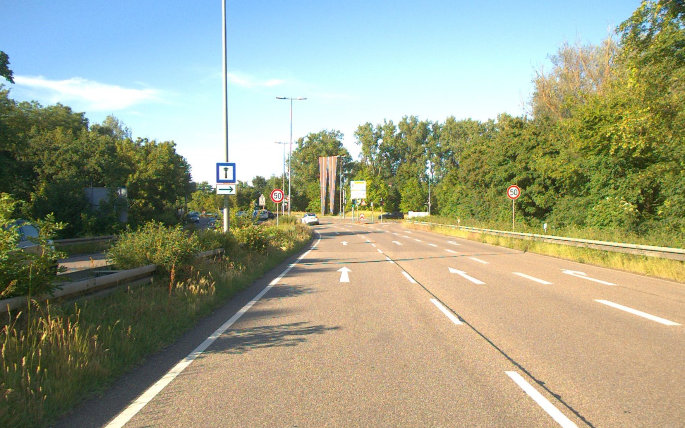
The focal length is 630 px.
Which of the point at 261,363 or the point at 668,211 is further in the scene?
the point at 668,211

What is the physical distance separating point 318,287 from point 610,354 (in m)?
7.74

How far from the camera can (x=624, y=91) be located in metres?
35.1

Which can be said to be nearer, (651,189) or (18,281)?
(18,281)

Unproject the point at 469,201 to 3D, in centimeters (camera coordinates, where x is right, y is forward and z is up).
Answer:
(1216, 5943, 113)

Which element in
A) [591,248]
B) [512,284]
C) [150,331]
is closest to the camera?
[150,331]

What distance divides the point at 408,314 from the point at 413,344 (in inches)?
95.8

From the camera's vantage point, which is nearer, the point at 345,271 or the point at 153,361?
the point at 153,361

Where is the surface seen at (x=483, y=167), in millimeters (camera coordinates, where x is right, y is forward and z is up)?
(12074, 53434, 3797)

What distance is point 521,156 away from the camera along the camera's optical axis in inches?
1824

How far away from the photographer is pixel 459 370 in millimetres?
6502

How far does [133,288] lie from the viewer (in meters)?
8.88

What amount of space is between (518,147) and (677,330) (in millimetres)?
39655

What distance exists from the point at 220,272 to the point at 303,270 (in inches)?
216

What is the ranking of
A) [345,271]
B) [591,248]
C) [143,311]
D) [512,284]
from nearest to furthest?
[143,311] → [512,284] → [345,271] → [591,248]

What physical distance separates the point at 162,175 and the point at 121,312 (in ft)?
178

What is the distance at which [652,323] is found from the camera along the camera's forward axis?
30.9 feet

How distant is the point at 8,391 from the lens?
15.4 ft

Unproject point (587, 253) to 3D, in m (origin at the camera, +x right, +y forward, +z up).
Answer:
(8.79, 22.27, -1.34)

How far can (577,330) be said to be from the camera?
8827mm

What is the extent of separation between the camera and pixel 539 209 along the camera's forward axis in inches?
1810

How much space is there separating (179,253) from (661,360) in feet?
25.5

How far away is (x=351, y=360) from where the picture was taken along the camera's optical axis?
6833mm
